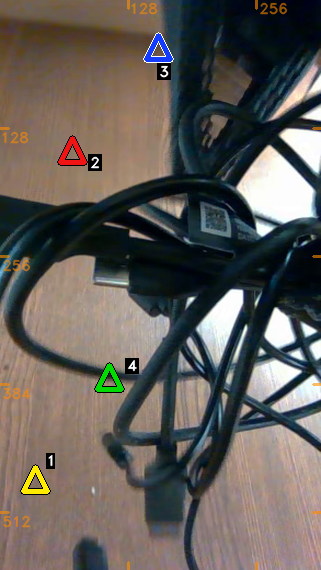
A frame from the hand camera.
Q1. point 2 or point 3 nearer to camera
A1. point 2

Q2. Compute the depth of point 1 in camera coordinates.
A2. 0.292 metres

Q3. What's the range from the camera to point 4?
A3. 0.345 metres

